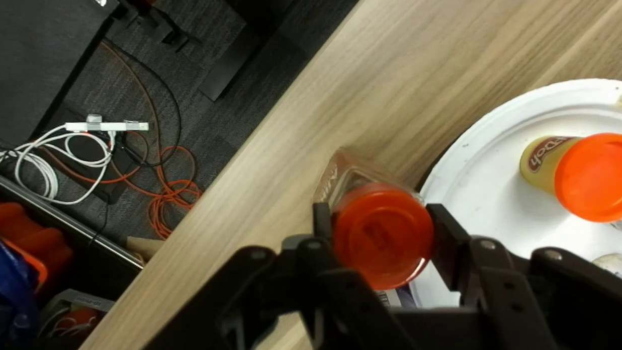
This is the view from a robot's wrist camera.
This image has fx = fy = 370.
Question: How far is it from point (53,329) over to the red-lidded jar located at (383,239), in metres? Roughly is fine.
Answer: 1.4

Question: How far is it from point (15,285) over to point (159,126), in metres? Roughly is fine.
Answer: 0.6

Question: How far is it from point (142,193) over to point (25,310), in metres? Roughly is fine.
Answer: 0.5

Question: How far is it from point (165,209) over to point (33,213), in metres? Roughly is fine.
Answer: 0.5

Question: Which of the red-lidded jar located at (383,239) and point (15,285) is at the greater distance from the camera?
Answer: point (15,285)

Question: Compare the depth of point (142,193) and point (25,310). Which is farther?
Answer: point (142,193)

